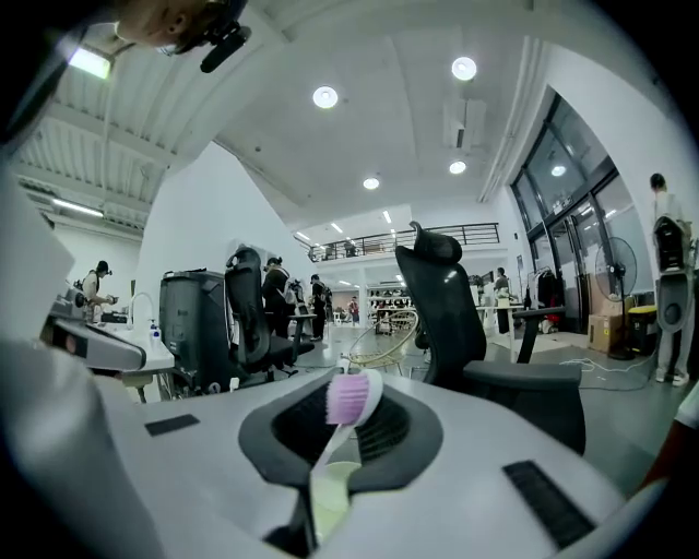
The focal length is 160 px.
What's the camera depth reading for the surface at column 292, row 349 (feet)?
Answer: 3.5 ft.
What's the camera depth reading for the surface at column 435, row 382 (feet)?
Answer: 1.4 ft.
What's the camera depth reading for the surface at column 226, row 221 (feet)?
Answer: 7.3 ft.
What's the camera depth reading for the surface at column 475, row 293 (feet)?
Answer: 5.9 ft.
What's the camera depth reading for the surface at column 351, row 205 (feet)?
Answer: 19.8 ft.
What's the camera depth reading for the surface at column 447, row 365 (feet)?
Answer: 1.5 ft.
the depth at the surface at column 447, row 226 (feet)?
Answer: 16.1 ft.
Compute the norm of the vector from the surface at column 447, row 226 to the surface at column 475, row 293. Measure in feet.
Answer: 13.5 ft.
